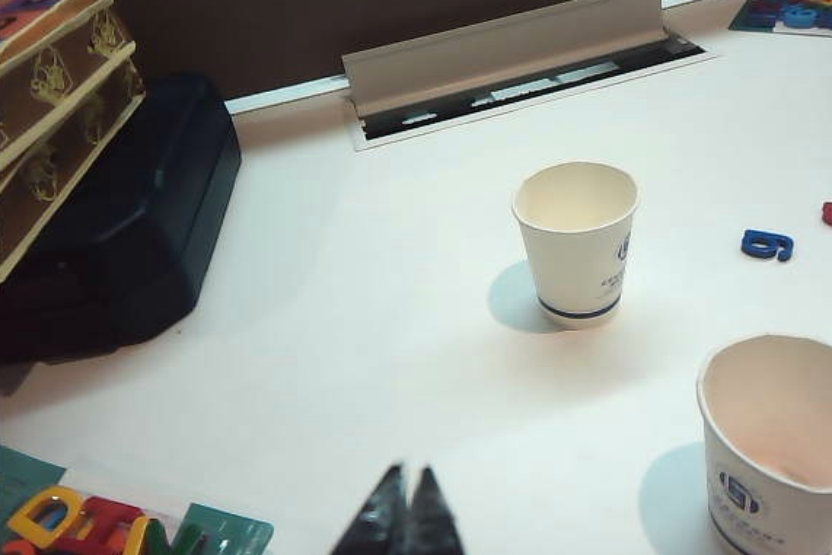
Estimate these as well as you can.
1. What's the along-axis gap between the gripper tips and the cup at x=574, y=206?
30.9 centimetres
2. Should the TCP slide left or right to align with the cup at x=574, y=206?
right
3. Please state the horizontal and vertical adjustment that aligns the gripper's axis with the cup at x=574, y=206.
right by 7.1 centimetres; down by 11.0 centimetres
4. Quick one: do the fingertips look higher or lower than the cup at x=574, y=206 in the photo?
lower
